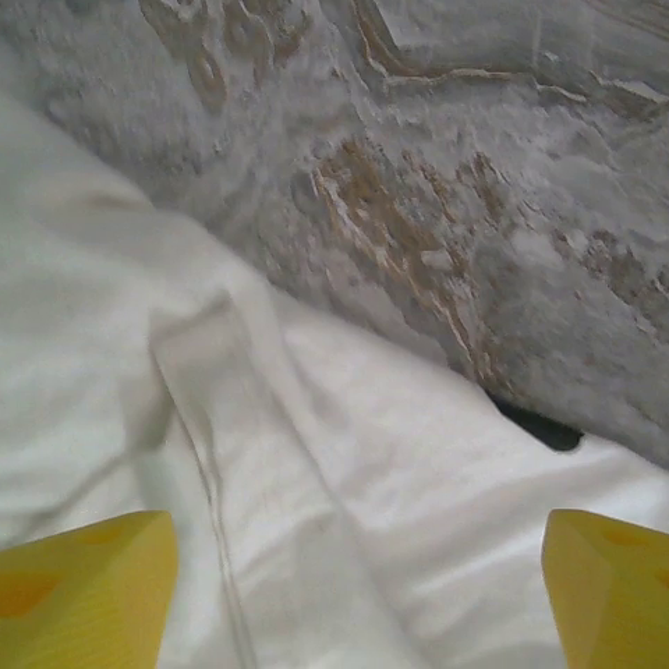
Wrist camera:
Q: If I'm looking through this camera, how far away is the white cloth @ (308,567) in m? Digits only.
A: 0.189
Q: Alignment to the white cloth, two components please: lateral and vertical. Use m. Digits only. Positive means right and down.
A: (-0.017, 0.082)
